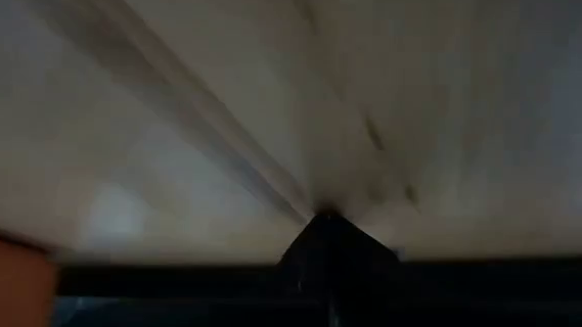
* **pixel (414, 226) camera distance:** 11.7 centimetres.
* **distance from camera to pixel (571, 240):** 11.9 centimetres.
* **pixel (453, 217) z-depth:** 10.9 centimetres.
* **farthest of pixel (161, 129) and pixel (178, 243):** Pixel (178, 243).
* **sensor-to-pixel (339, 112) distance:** 6.8 centimetres.
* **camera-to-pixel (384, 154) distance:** 8.0 centimetres.
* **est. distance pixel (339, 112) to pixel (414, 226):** 6.8 centimetres.
